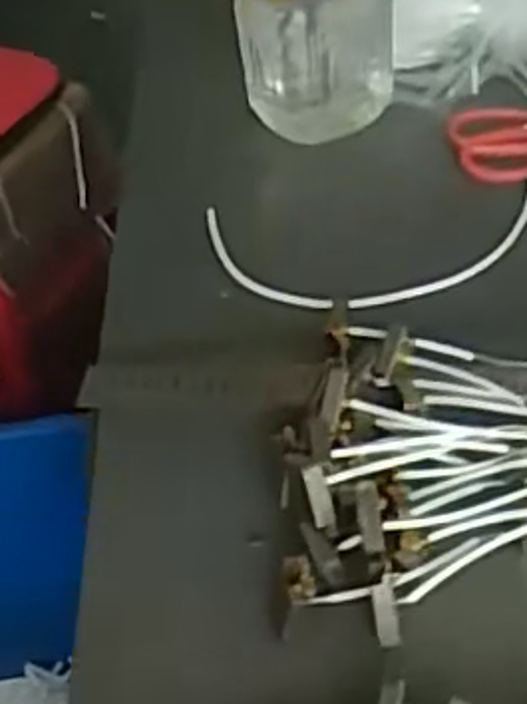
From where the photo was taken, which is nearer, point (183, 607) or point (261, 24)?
point (183, 607)

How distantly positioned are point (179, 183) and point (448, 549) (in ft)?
1.99

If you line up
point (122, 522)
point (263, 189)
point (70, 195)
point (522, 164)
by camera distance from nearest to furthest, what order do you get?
1. point (122, 522)
2. point (522, 164)
3. point (263, 189)
4. point (70, 195)

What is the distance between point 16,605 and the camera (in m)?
1.01

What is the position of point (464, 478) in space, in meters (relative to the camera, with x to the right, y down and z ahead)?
(0.110, 0.069, 0.622)

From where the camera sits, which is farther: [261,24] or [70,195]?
[70,195]

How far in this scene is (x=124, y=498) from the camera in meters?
0.68

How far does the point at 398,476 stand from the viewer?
0.62 m

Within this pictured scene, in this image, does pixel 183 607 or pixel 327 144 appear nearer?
pixel 183 607

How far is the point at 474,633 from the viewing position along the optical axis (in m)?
0.56

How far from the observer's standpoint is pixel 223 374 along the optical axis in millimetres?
755

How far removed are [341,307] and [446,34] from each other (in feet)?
1.30

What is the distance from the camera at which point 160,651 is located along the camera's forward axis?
60.2cm

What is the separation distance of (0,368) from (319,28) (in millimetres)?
482

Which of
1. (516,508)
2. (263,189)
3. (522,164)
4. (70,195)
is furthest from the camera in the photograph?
(70,195)

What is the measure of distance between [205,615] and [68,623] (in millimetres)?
453

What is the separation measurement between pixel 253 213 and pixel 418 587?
1.921ft

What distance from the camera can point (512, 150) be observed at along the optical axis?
3.032 feet

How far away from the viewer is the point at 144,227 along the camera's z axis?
2.940ft

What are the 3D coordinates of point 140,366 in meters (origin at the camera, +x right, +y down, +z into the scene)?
(-0.081, 0.009, 0.769)

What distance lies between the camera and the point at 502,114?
0.94 metres

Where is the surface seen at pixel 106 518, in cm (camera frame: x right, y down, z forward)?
(-8.9, 9.4, 67.1)

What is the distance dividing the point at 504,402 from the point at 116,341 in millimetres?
273
